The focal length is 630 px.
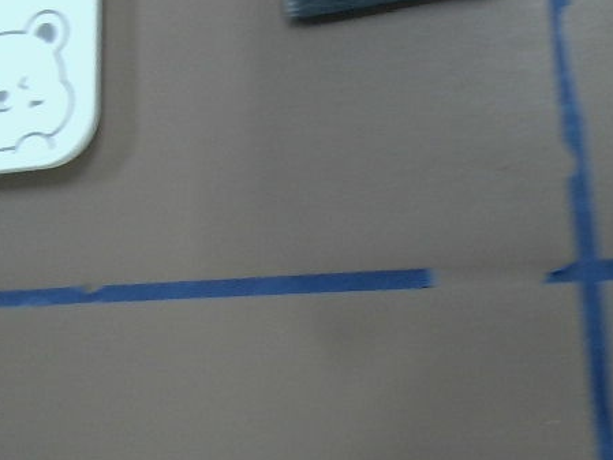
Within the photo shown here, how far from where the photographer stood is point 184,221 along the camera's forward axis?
35.0 centimetres

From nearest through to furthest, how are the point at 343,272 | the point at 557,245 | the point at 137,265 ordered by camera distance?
the point at 557,245 < the point at 343,272 < the point at 137,265

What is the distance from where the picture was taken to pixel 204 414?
1.084ft

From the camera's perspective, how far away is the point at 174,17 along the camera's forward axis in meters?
0.372

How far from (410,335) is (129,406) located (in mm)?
158

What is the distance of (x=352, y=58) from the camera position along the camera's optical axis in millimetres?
338

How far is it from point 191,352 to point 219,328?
0.020 m

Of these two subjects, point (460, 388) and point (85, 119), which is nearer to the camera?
point (460, 388)

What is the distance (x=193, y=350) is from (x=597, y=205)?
0.216 m

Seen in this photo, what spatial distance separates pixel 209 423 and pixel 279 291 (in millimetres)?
78

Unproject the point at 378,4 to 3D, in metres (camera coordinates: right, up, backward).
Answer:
(0.039, 0.120, -0.338)

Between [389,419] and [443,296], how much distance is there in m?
0.065

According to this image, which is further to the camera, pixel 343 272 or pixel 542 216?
pixel 343 272

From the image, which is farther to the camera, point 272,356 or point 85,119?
point 85,119

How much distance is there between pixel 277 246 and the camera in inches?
13.12

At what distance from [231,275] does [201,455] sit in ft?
0.311

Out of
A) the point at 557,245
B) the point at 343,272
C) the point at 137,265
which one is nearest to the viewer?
the point at 557,245

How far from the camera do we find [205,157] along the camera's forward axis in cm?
35.3

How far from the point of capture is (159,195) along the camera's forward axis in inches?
14.06

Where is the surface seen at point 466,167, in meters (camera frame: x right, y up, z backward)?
(0.079, 0.031, -0.312)

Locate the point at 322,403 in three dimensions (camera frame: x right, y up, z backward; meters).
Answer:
(0.008, -0.087, -0.314)

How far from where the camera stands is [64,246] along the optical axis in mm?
369

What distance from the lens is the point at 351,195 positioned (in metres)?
0.326
